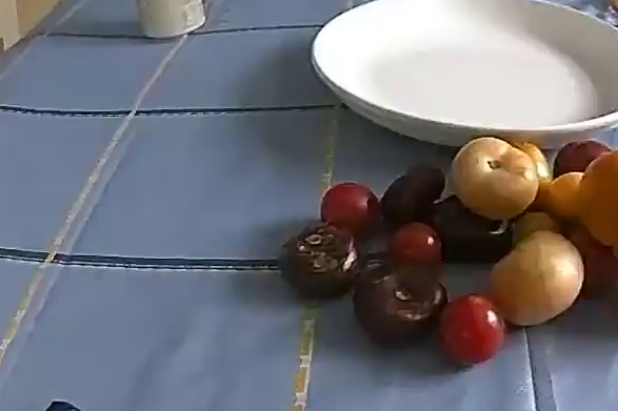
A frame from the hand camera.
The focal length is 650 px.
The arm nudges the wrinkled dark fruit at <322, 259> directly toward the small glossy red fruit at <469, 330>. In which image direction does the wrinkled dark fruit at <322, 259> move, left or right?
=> right
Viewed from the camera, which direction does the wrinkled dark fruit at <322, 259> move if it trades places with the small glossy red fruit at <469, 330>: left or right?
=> right
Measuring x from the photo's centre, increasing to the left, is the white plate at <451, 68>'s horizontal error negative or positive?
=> negative
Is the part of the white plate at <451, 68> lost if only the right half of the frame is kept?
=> no
